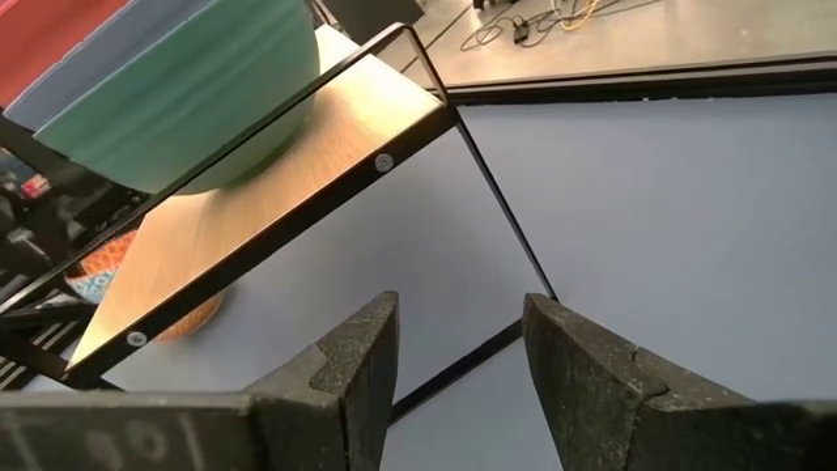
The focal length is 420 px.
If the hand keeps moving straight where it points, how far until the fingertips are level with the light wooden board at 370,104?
Estimated 140 millimeters.
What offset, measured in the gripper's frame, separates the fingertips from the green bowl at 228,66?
That's 97 millimeters left, 62 millimeters up and 101 millimeters forward.
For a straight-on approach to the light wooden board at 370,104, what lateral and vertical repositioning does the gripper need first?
40 millimeters left and 43 millimeters up, then it's aligned.
